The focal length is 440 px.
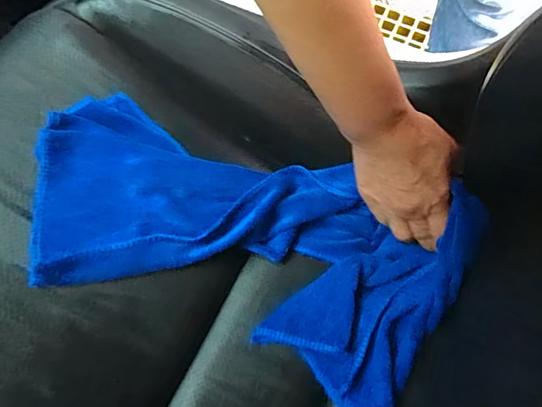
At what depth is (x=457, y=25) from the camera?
25.66 inches

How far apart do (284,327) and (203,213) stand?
0.12 m

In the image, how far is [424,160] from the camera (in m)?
0.34

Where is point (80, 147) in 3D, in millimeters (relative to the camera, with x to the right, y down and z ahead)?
(-157, -48, 377)

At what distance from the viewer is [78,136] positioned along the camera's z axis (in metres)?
0.38

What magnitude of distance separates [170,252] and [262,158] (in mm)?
138

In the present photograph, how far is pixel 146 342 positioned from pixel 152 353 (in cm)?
1.0

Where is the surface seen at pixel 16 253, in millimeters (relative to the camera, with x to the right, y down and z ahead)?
(-194, 37, 363)

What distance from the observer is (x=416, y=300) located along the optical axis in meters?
0.37

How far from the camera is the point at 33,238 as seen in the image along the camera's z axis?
362 millimetres

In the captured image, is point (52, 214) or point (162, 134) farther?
point (162, 134)

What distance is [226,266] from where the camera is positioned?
40.3 centimetres

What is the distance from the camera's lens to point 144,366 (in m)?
0.38

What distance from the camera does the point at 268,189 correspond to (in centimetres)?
41.1

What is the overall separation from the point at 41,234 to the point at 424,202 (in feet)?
1.00

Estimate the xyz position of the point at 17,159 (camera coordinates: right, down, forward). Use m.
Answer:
(-0.204, -0.037, 0.376)

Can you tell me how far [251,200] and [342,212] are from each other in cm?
8.8

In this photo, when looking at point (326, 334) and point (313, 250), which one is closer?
point (326, 334)

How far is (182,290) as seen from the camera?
1.283 ft

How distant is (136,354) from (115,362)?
15mm
